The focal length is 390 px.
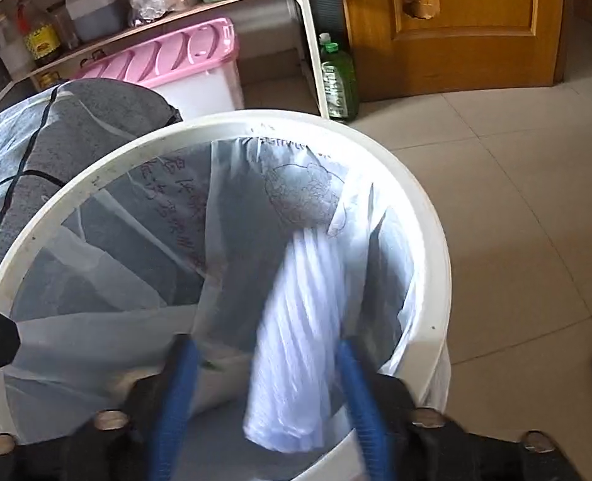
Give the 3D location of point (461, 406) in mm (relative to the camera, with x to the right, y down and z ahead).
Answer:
(279, 271, 559)

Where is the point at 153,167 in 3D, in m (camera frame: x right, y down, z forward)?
(-0.098, -0.051, 0.252)

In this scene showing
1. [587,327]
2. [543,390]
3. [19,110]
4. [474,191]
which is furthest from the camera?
[474,191]

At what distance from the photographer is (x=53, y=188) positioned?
27.1 centimetres

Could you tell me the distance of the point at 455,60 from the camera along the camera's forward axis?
3.460 ft

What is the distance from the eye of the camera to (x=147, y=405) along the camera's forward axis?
7.9 centimetres

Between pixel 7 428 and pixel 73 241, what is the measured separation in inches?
5.40

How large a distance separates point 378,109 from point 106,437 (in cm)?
118.8

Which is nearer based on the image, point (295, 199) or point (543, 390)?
point (295, 199)

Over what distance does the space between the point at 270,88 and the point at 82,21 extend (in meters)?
0.69

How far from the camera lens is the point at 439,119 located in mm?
1061

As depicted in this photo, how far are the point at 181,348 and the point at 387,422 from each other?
0.06 meters

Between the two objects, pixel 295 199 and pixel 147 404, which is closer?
pixel 147 404

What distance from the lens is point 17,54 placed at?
92.9 centimetres

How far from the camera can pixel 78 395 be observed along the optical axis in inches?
7.51

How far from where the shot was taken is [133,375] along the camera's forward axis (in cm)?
24.7

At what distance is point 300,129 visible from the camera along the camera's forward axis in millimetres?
222

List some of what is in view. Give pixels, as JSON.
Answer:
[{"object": "white foam net sleeve", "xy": [300, 349]}]
